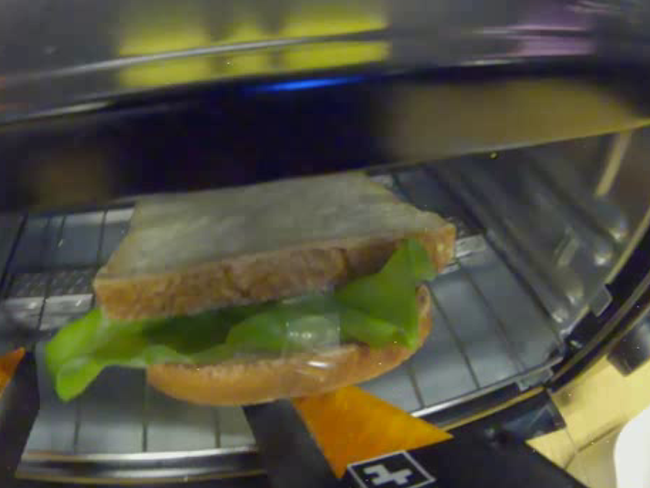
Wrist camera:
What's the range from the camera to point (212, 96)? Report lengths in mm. About 62 mm.
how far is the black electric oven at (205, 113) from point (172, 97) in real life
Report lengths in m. About 0.006 m.
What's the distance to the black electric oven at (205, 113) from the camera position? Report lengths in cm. About 6.3 cm from the camera.
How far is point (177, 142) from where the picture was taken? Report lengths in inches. 2.5 in from the camera.
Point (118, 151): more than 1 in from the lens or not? Yes.
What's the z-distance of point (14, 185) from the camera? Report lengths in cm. Point (14, 185) sits about 5.9 cm away.
